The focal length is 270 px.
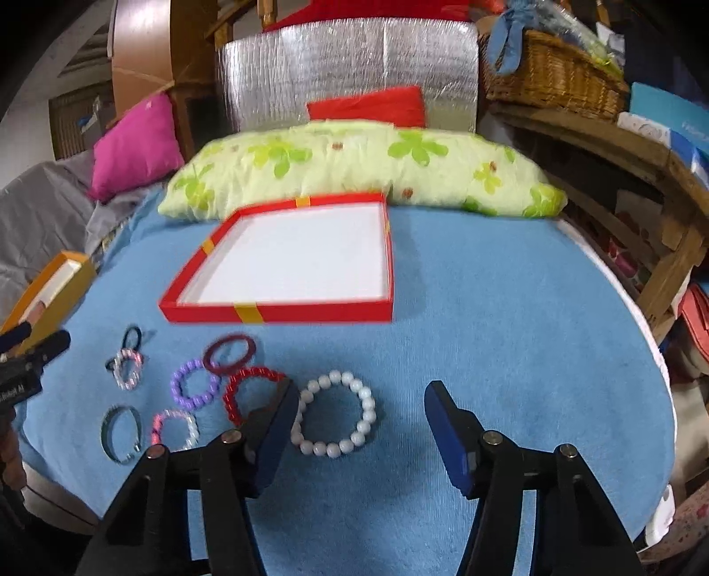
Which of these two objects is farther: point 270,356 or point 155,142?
point 155,142

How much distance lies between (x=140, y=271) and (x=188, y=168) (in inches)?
10.45

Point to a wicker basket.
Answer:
[554,75]

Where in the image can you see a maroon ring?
[231, 352]

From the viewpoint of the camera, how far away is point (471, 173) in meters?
0.393

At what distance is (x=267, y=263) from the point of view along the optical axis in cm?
33.6

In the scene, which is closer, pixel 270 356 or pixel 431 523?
pixel 431 523

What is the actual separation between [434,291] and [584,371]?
186 millimetres

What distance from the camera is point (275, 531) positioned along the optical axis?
133 mm

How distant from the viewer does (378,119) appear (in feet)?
2.473

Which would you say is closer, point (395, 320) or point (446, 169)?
point (395, 320)

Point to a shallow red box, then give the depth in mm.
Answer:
[284,310], 249 mm

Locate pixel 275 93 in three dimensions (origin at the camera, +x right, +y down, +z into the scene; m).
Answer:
(-0.325, -0.851, 0.767)

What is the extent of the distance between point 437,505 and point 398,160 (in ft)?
1.477

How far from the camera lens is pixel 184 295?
0.301m

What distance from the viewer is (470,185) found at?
396 millimetres

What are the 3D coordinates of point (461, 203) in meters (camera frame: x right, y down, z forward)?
(0.175, -0.186, 0.416)

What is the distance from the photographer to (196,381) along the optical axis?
0.711 feet

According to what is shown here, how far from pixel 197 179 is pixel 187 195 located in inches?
1.56

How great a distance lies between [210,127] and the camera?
0.812 m
